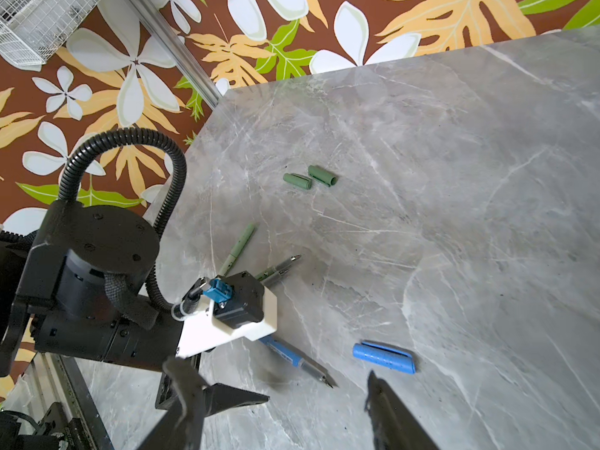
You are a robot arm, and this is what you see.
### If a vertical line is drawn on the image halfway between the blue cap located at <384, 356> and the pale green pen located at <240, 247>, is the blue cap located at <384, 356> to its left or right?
right

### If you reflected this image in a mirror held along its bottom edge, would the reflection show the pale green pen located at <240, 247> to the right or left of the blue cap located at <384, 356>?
left

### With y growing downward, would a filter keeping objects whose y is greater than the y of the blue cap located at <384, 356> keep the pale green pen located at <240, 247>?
no

